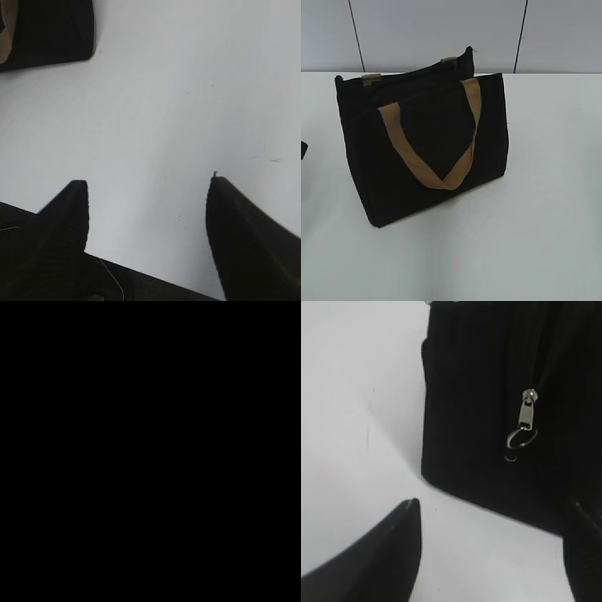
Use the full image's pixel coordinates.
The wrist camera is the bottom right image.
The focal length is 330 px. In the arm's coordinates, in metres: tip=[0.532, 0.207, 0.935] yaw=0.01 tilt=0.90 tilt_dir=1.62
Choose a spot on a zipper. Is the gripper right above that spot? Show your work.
Zipper: at (524, 419)
Going straight down, the gripper lands at: (498, 583)
Offset right in the image ≈ 0.020 m
Offset up in the image ≈ 0.084 m
Image right, in the arm's axes = (cos(yaw), sin(yaw)) = (cos(0.01), sin(0.01)) = (1.000, 0.010)
Image up, in the arm's axes = (-sin(yaw), cos(yaw)) = (-0.010, 1.000)
Move = offset right × image right + offset up × image up = 0.020 × (1.000, 0.010) + 0.084 × (-0.010, 1.000) = (0.019, 0.084) m
New position = tip + move = (0.532, 0.207) + (0.019, 0.084) = (0.551, 0.291) m
Length of the move = √(0.019² + 0.084²) = 0.086 m
Lined up (within 0.02 m)? 0.086 ≥ 0.02, so no
